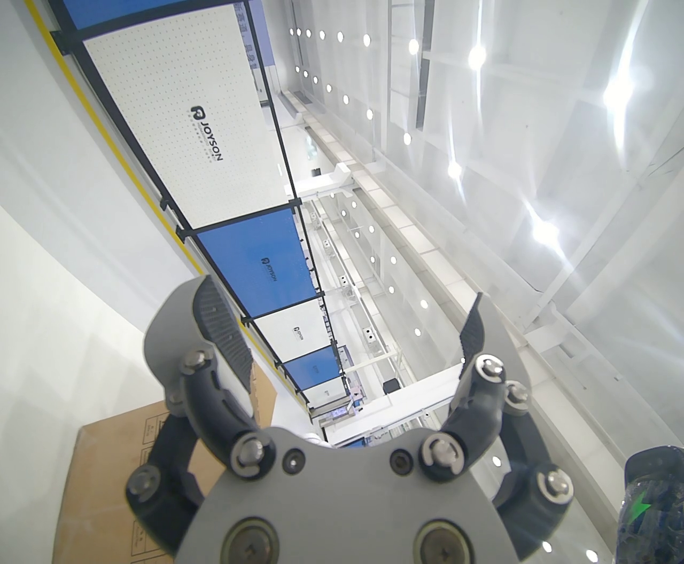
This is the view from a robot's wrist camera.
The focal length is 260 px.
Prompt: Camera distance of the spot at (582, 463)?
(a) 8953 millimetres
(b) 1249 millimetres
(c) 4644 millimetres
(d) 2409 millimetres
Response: (c)

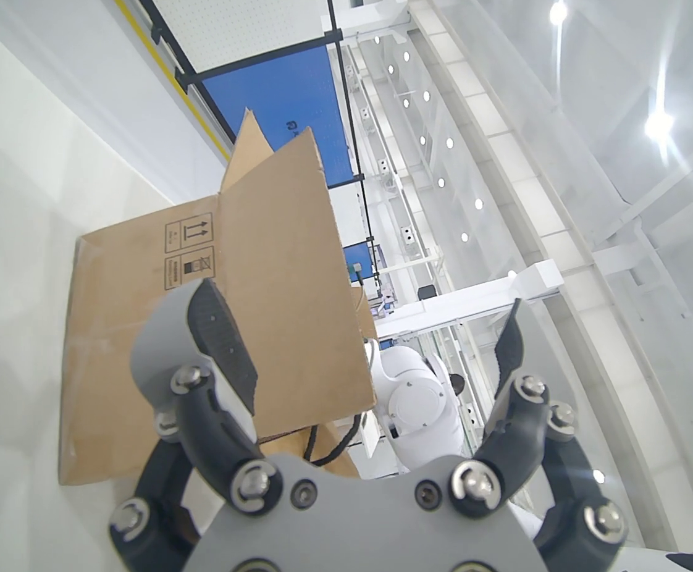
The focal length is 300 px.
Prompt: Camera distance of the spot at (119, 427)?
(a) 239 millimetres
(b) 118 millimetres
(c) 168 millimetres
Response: (a)

